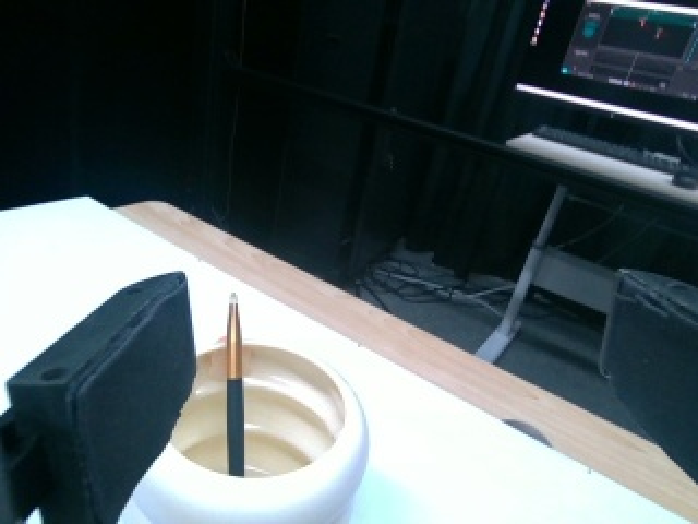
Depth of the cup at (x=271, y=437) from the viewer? 262 mm
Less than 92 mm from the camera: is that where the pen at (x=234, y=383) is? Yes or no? no
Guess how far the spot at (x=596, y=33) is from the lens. 1323 mm
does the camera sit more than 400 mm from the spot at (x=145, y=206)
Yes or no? yes
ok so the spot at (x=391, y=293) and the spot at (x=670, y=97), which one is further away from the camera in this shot the spot at (x=391, y=293)
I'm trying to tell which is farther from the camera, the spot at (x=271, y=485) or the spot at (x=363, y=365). the spot at (x=363, y=365)
